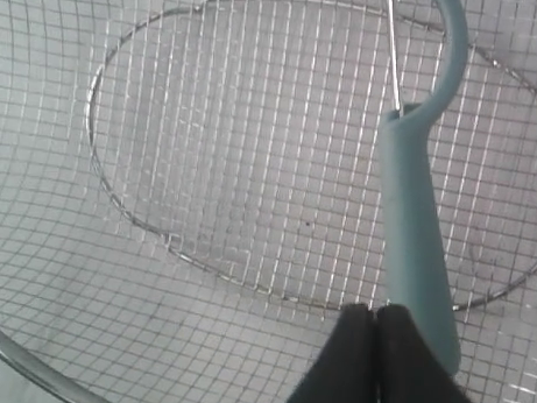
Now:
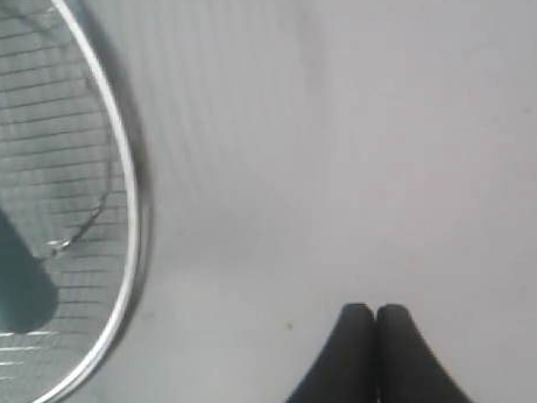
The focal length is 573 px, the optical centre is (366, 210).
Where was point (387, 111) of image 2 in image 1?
out of view
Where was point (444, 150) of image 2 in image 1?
out of view
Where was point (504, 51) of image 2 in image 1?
out of view
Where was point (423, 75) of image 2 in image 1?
out of view
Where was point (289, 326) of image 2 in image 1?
out of view
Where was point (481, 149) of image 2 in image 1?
out of view
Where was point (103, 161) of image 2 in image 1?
out of view
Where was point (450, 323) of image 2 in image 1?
out of view
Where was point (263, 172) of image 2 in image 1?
out of view
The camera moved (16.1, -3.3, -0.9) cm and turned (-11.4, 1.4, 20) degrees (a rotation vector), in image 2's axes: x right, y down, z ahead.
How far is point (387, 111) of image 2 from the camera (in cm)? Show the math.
Same point in image 1: out of view, so can't triangulate
Depth by eye ≈ 20.8 cm
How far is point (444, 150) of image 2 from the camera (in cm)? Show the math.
Same point in image 1: out of view, so can't triangulate
Depth by eye ≈ 20.9 cm
